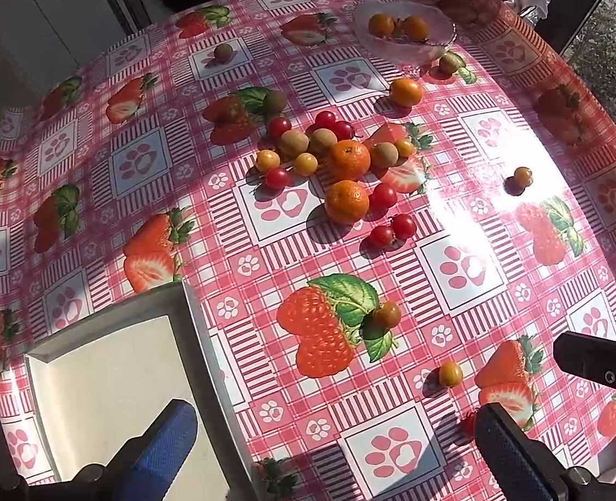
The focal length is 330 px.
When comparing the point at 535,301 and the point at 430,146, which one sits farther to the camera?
the point at 430,146

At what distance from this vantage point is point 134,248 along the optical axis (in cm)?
30.3

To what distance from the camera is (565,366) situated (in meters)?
0.108

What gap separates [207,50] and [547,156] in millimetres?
460

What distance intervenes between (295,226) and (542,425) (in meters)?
0.304

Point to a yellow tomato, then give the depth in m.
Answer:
(450,373), 0.237 m

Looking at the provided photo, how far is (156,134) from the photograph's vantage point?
13.60 inches

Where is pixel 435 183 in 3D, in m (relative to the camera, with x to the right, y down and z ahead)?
(0.123, -0.070, 0.308)

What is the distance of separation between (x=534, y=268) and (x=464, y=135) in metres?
0.162

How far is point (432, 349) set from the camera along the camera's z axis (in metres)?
0.260

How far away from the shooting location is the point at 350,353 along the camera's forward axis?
0.262 m

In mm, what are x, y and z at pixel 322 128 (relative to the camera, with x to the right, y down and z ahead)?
(12, -123, 321)

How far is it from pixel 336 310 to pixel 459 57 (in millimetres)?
384

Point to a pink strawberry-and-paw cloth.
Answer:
[466,273]

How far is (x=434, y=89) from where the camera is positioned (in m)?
0.350

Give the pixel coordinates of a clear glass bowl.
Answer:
(444, 28)

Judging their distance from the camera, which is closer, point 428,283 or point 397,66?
point 428,283

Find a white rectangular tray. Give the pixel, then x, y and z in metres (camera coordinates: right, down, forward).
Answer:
[103, 370], at (-0.201, 0.105, 0.264)

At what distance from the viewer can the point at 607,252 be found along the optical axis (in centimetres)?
27.8

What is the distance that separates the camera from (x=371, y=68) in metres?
0.363

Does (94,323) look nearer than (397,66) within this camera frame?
Yes
